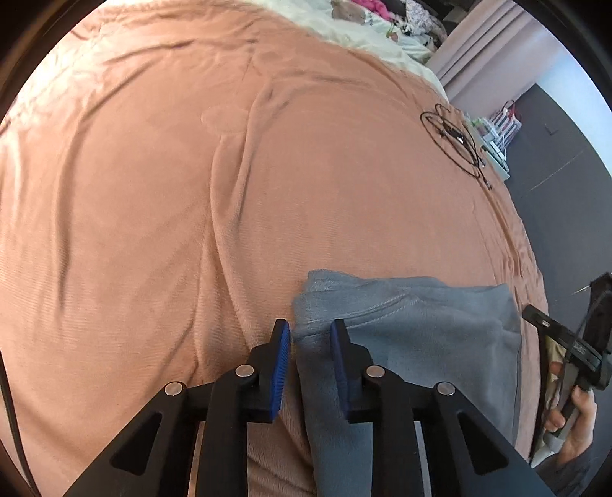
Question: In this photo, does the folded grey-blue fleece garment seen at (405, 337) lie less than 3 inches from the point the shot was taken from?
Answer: No

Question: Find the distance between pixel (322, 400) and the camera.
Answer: 11.1 centimetres

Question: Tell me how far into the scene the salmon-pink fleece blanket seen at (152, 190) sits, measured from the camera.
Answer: 12.8 centimetres

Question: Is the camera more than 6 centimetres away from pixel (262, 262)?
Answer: Yes

